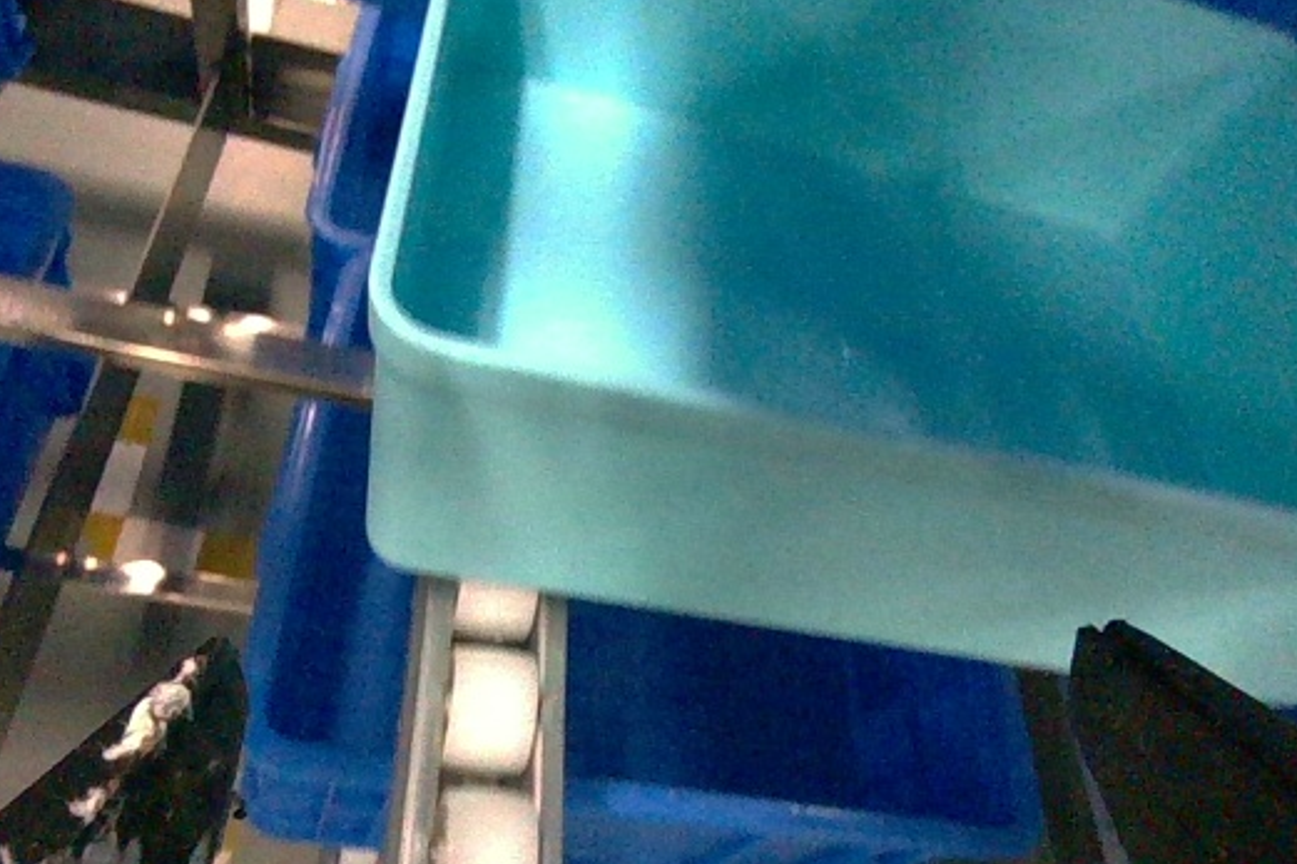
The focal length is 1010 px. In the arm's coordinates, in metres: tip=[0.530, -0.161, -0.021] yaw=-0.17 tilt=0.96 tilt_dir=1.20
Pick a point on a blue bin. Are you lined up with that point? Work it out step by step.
Blue bin: pixel (837, 322)
Spot straight below the gripper: (450, 786)
Gap right in the picture ~ 0.139 m
Gap up in the picture ~ 0.160 m
Picture right, in the arm's axes = (cos(yaw), sin(yaw)) = (cos(-0.17), sin(-0.17)) = (0.986, -0.169)
Picture up, in the arm's axes = (-sin(yaw), cos(yaw)) = (0.169, 0.986)
Move = gap right * picture right + gap up * picture up = 0.139 * (0.986, -0.169) + 0.160 * (0.169, 0.986) = (0.164, 0.134) m
New position = tip + move = (0.530, -0.161) + (0.164, 0.134) = (0.694, -0.027) m
Distance to move = sqrt(0.164**2 + 0.134**2) = 0.212 m
Lined up (within 0.02 m)? 0.212 >= 0.02, so no
